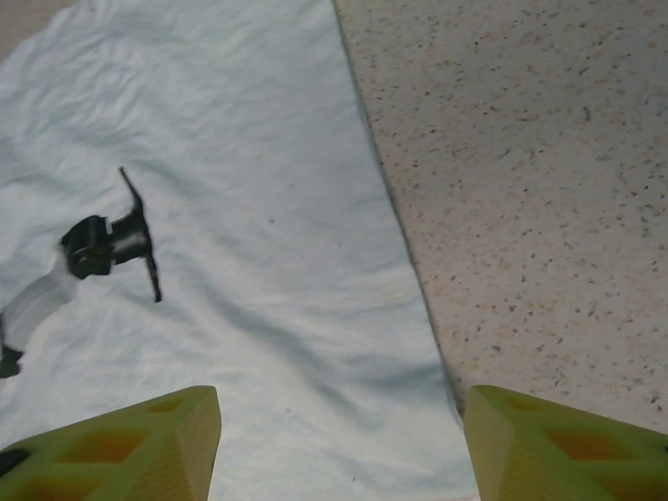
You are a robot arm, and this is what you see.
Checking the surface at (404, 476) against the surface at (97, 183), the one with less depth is the surface at (404, 476).
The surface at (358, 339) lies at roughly 248 mm from the camera.
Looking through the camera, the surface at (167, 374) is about 304 mm away.
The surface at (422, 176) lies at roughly 243 mm from the camera.
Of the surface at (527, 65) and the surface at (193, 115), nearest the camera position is the surface at (527, 65).
